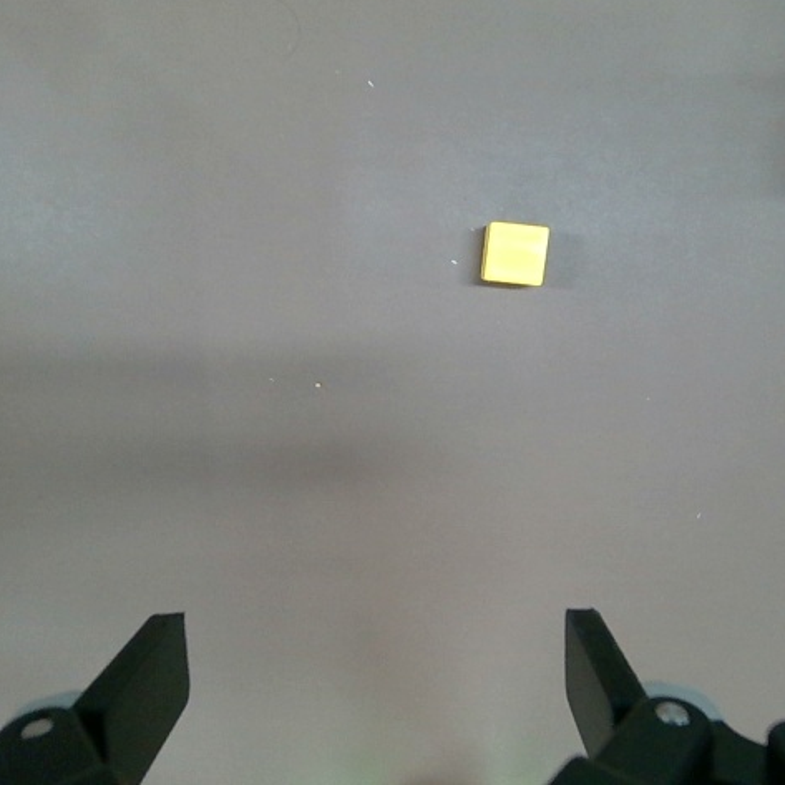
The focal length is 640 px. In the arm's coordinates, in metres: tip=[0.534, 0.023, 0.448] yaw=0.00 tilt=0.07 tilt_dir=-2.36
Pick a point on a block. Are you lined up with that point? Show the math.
Block: at (513, 256)
Where the gripper would land: (426, 373)
Gap right in the picture ≈ 0.075 m
Gap up in the picture ≈ 0.107 m
Picture right, in the arm's axes = (cos(yaw), sin(yaw)) = (cos(0.00), sin(0.00)) = (1.000, 0.000)
Picture up, in the arm's axes = (-sin(yaw), cos(yaw)) = (0.000, 1.000)
Move = gap right · picture right + gap up · picture up = 0.075 · (1.000, 0.000) + 0.107 · (0.000, 1.000) = (0.075, 0.107) m
Target = tip + move = (0.534, 0.023) + (0.075, 0.107) = (0.609, 0.130) m
Distance to move = √(0.075² + 0.107²) = 0.131 m
Lined up (within 0.02 m)? 0.131 ≥ 0.02, so no
